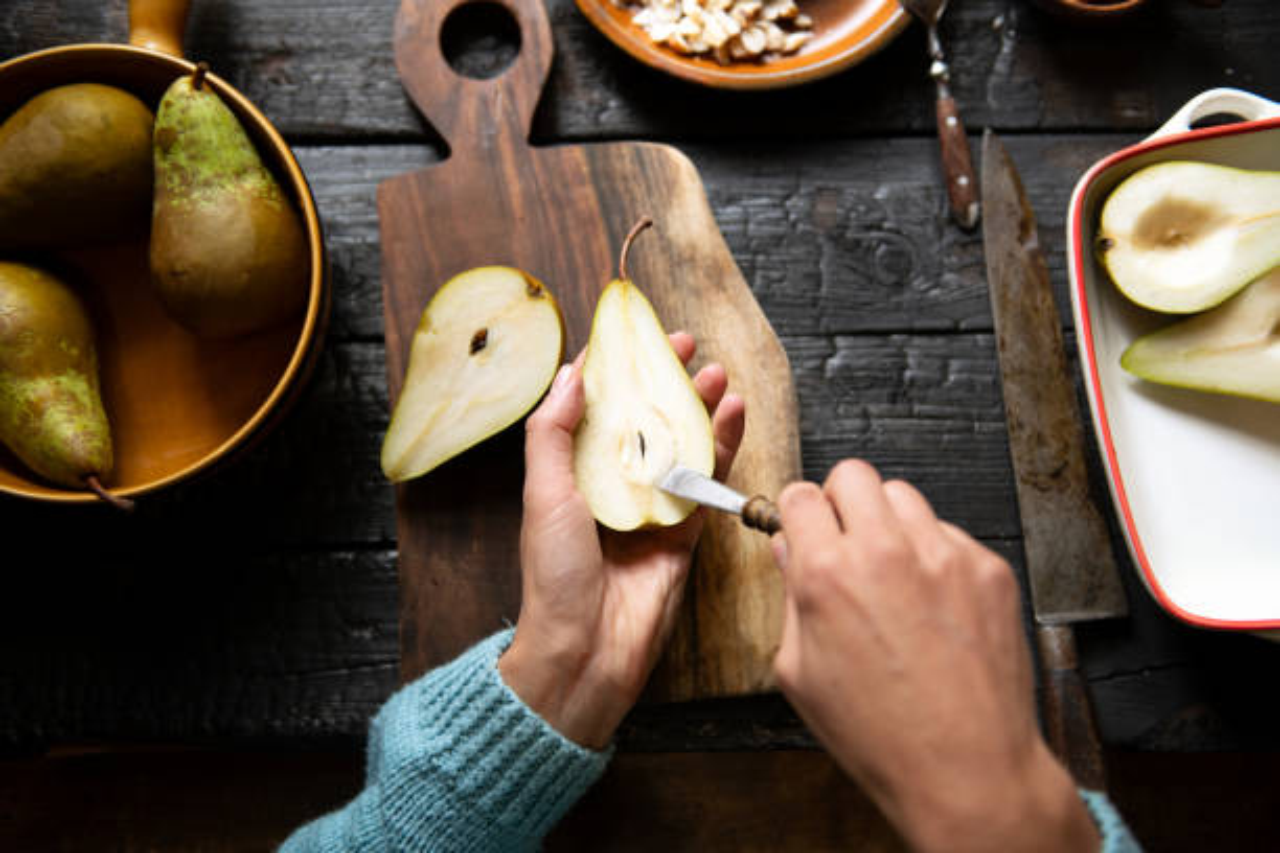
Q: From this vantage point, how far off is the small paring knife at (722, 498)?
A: 40.1 centimetres
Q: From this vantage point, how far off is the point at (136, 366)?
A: 47.1 centimetres
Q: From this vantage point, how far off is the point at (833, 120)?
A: 52.8 centimetres
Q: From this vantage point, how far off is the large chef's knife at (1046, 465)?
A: 47.7 centimetres
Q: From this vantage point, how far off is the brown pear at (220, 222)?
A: 41.7 centimetres
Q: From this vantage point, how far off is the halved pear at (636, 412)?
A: 44.1 centimetres
